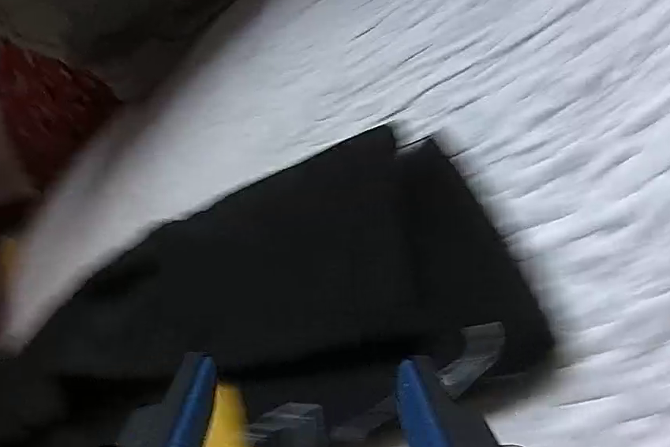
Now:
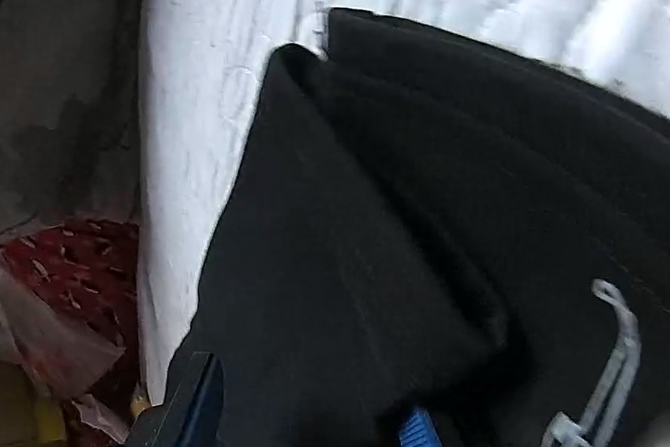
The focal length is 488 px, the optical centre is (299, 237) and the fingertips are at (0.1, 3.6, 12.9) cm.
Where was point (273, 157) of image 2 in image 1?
[337, 173]
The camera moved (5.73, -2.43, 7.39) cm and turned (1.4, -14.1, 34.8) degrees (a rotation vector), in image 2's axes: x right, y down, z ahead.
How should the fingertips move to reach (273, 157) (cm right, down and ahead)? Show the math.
In image 1: (337, 173)
Lens distortion: small
With the camera's turn undone = (337, 173) rotated by (-1.4, 14.1, -34.8) degrees = (412, 135)
Disparity in x = 412 − 273 = 139 px
Pixels from centre = 412 − 299 = 113 px
Depth = (focal length × move right − pixels from centre × move ahead) ÷ disparity = (488 × 5.73 − 113 × 7.39) ÷ 139 = (2796.24 − 835.07) ÷ 139 = 1961.17 ÷ 139 = 14.1 cm
Right of the camera = (x − centre x) × depth ÷ focal length = (273 − 299) × 14.1 ÷ 488 = -0.8 cm
Down from the camera = (y − centre y) × depth ÷ focal length = (157 − 237) × 14.1 ÷ 488 = -2.3 cm
Offset = (right, down, depth) − fingertips = (-0.8, -2.3, 14.1) − (0.1, 3.6, 12.9) = (-0.9, -5.9, 1.2) cm
Would closing now pinch that exact spot? no
